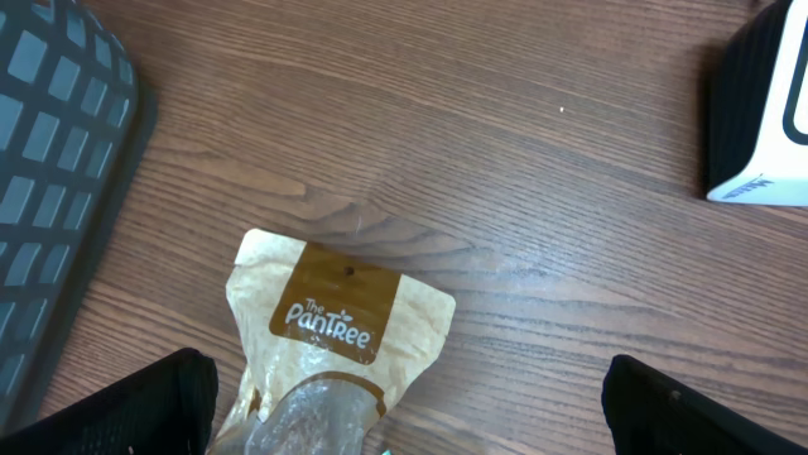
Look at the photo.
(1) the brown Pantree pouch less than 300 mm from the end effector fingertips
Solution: Yes
